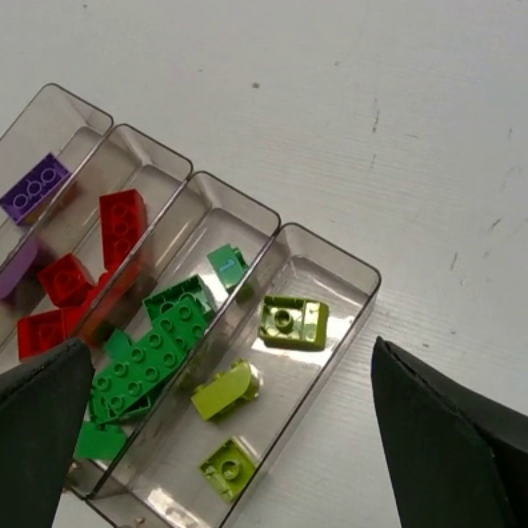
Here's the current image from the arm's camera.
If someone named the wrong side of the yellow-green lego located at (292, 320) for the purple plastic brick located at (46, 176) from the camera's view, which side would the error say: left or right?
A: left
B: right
B
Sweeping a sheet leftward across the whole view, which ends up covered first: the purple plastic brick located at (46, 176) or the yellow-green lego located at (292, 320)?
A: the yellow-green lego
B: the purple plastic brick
A
